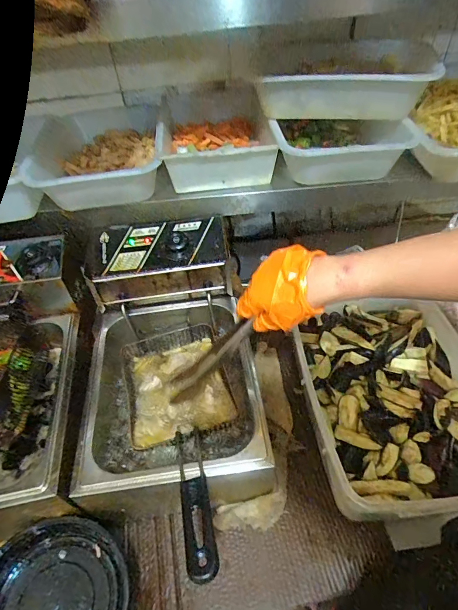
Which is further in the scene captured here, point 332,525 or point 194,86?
point 194,86

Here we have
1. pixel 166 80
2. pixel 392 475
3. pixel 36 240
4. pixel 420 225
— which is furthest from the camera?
pixel 420 225

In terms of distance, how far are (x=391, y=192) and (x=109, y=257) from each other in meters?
0.579

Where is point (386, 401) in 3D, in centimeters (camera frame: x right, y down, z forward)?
(27.5, 16.9, 62.9)

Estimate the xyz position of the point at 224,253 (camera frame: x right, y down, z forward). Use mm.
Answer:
(-9, -97, 683)

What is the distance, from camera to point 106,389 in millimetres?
688

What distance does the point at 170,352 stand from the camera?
0.737 metres

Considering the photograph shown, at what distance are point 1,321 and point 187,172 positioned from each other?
44.7 cm

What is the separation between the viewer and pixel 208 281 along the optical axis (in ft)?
2.293

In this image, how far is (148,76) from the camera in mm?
903

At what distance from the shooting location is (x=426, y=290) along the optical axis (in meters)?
0.380

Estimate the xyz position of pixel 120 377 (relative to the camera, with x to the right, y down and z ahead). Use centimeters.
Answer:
(-20.9, 14.1, 70.0)

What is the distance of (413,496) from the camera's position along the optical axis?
0.536m

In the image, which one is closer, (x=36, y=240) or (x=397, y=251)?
(x=397, y=251)

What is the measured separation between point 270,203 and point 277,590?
0.658 meters

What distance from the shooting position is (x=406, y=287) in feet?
1.246

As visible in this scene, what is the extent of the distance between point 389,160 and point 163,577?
783mm

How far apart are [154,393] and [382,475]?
1.309 feet

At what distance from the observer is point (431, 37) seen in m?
0.795

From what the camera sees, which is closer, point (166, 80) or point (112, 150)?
point (112, 150)

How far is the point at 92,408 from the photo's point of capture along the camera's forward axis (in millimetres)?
571

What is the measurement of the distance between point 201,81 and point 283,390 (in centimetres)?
78.6

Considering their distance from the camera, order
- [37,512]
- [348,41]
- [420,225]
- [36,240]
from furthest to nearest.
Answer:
1. [420,225]
2. [348,41]
3. [36,240]
4. [37,512]
